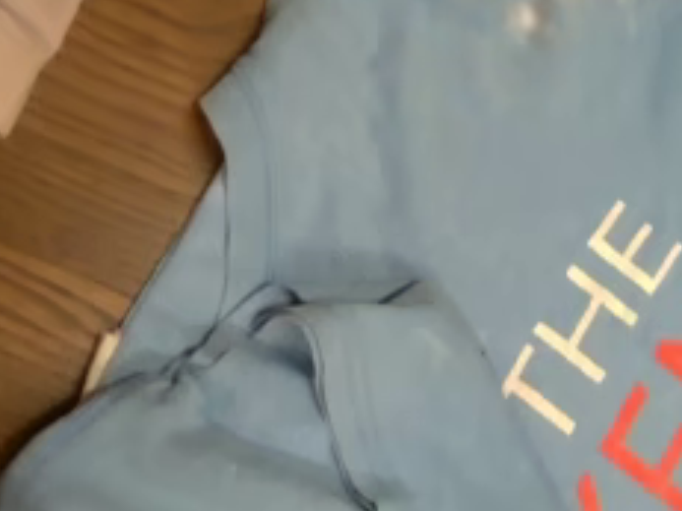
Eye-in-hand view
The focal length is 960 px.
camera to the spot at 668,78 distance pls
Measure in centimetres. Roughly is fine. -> 39
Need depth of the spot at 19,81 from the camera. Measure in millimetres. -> 313
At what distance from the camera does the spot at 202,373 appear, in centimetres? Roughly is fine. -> 33
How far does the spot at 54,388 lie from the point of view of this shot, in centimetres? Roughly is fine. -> 31
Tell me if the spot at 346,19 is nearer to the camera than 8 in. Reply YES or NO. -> NO.
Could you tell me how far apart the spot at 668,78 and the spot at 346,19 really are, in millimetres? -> 127
